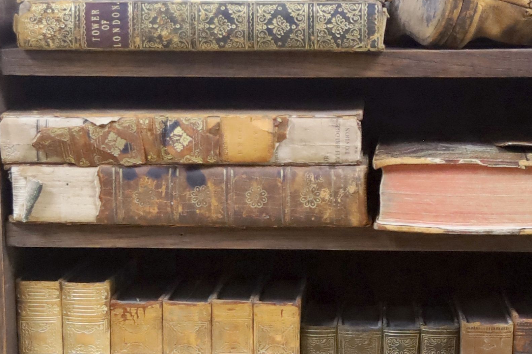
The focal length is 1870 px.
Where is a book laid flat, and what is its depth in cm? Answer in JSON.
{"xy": [200, 23], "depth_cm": 110.1}
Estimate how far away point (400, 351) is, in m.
1.196
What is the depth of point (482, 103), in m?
1.291
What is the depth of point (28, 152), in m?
1.137
